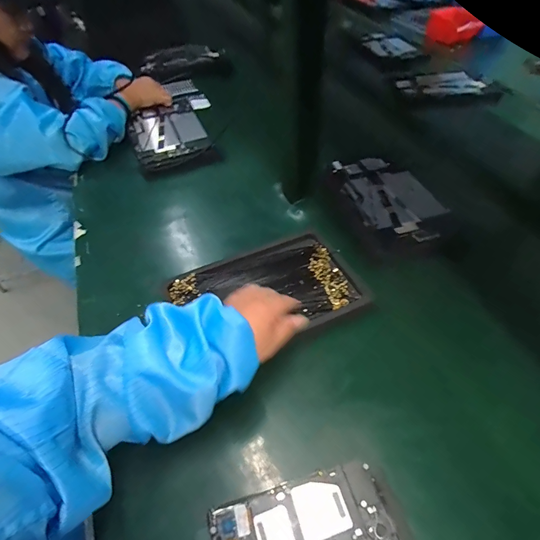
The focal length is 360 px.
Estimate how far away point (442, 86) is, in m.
0.910
